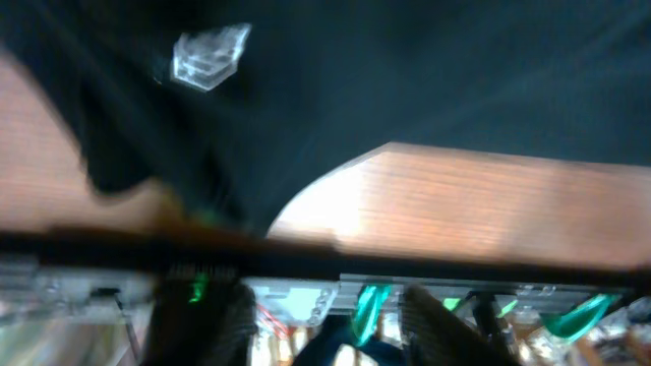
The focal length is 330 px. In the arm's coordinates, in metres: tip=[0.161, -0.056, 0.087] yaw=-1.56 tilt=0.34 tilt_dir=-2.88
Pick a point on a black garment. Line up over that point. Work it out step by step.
Black garment: pixel (505, 76)
Spot straight below the gripper: (310, 118)
Error right in the picture ~ 0.094 m
Error up in the picture ~ 0.017 m
Picture right, in the arm's axes = (cos(yaw), sin(yaw)) = (cos(-1.56), sin(-1.56)) = (0.011, -1.000)
Picture up, in the arm's axes = (-sin(yaw), cos(yaw)) = (1.000, 0.011)
Move = error right * picture right + error up * picture up = 0.094 * (0.011, -1.000) + 0.017 * (1.000, 0.011) = (0.018, -0.094) m
Target = tip + move = (0.161, -0.056) + (0.018, -0.094) = (0.179, -0.150) m
Distance to move = sqrt(0.018**2 + (-0.094)**2) = 0.096 m
Lined up already (within 0.02 m)? 0.096 >= 0.02, so no
